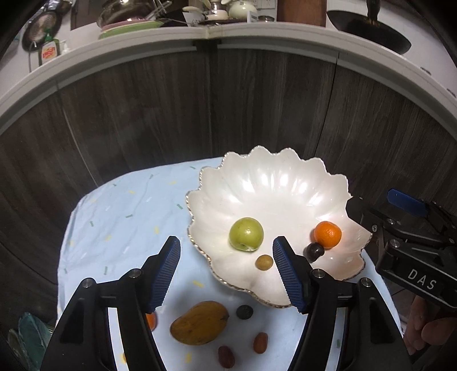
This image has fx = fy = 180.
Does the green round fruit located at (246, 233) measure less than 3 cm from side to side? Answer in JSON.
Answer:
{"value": false}
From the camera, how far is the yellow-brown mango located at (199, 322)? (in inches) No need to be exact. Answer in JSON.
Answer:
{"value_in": 6}
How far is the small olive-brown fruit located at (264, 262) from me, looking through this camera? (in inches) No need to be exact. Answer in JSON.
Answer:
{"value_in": 9}
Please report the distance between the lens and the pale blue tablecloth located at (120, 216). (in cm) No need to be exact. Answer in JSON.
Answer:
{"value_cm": 29}
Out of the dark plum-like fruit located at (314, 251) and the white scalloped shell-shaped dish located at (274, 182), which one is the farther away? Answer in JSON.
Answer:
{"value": "white scalloped shell-shaped dish"}
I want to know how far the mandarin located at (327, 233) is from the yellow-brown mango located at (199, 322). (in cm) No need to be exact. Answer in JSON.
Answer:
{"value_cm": 21}
